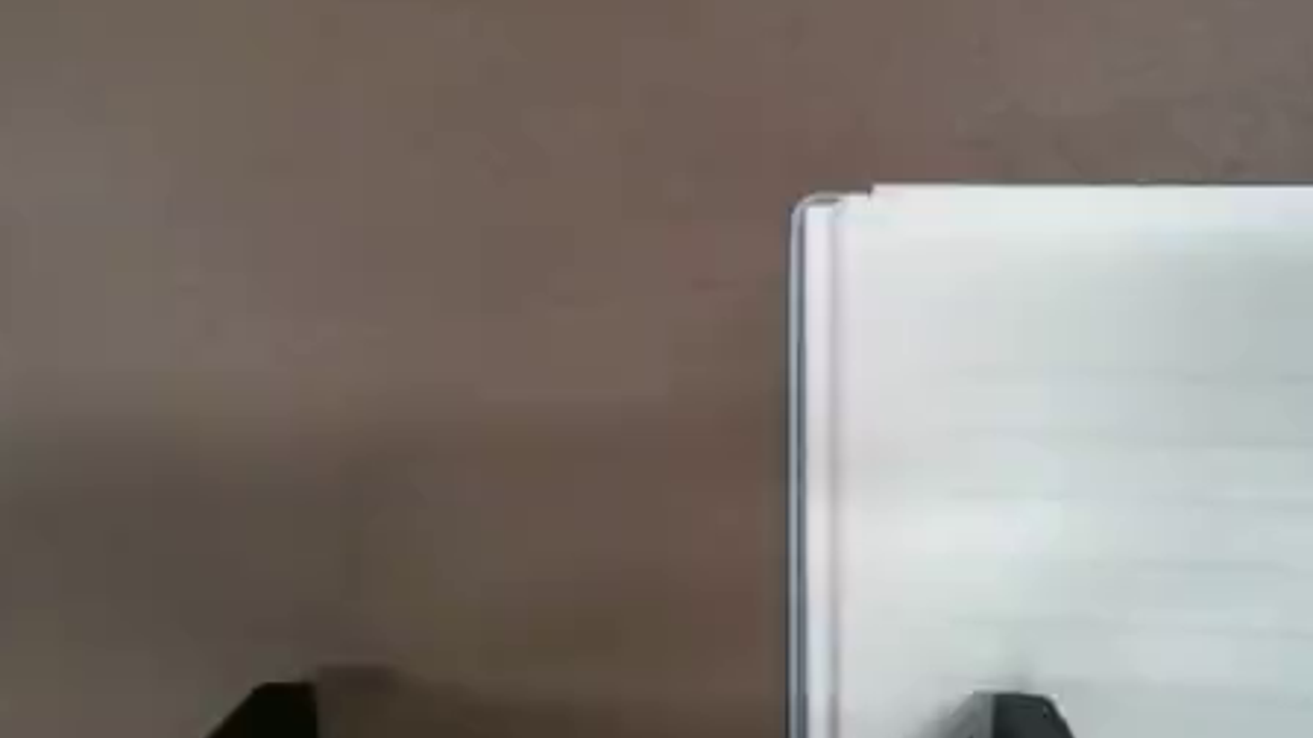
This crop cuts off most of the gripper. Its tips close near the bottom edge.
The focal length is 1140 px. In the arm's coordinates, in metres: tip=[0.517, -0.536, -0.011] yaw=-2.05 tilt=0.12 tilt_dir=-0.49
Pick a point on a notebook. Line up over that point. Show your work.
Notebook: pixel (1264, 478)
Going straight down, the gripper lands at: (660, 703)
Gap right in the image ≈ 0.079 m
Gap up in the image ≈ 0.032 m
Image right, in the arm's axes = (cos(yaw), sin(yaw)) = (cos(-2.05), sin(-2.05)) = (-0.461, -0.887)
Image up, in the arm's axes = (-sin(yaw), cos(yaw)) = (0.887, -0.461)
Move = gap right × image right + gap up × image up = 0.079 × (-0.461, -0.887) + 0.032 × (0.887, -0.461) = (-0.008, -0.085) m
Goal = tip + move = (0.517, -0.536) + (-0.008, -0.085) = (0.509, -0.621) m
Length of the move = √((-0.008)² + (-0.085)²) = 0.085 m
Already lined up (within 0.02 m)? 0.085 ≥ 0.02, so no
